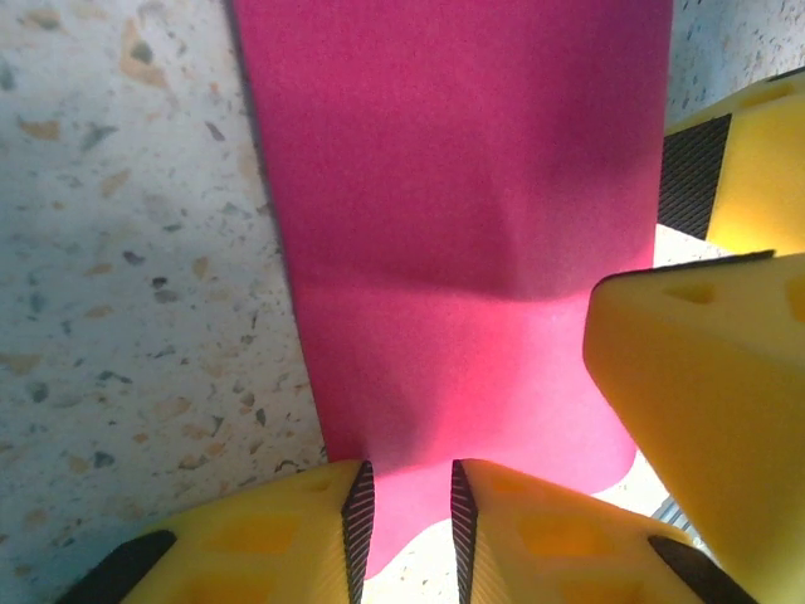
Q1. How much approach distance remains between the fingertips and the magenta sheet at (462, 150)?
A1. Approximately 1.4 cm

Q2. how much do we translate the arm in the plane normal to the approach direction to target the magenta sheet
A2. Right: 0.8 cm / up: 5.9 cm

